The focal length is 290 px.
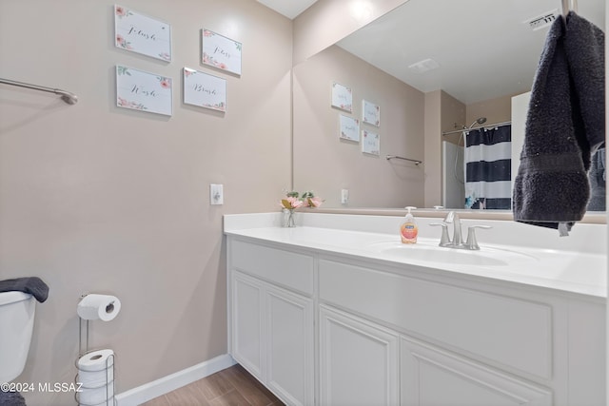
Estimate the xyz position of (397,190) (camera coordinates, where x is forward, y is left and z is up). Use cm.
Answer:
(156, -49, 7)

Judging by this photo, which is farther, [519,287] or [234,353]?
[234,353]

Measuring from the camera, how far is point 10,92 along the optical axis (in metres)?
1.11

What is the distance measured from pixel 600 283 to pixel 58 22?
196 centimetres

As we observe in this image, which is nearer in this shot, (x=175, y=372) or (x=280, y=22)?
(x=175, y=372)

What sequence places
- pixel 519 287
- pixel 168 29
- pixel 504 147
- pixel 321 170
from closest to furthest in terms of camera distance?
pixel 519 287 < pixel 504 147 < pixel 168 29 < pixel 321 170

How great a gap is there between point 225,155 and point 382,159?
0.90 metres

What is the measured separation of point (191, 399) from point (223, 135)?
4.55 ft

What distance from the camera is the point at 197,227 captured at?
159cm

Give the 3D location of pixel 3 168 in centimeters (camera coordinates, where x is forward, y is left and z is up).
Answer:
(110, 113, 13)

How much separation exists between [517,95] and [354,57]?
0.95 m

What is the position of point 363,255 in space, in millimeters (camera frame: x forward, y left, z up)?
(948, -192, -169)

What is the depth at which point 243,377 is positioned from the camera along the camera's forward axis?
1.63 m

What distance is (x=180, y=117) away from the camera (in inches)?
60.0

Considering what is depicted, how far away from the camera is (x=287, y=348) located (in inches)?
49.2

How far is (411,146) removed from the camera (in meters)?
1.50

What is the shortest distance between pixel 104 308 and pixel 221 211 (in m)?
0.71

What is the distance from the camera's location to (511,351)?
2.16 feet

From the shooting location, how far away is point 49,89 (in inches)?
45.1

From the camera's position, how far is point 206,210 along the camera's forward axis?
1.62m

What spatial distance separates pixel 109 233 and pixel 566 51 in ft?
5.50

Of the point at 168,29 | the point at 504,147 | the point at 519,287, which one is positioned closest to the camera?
the point at 519,287

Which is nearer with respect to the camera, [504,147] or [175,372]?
[504,147]
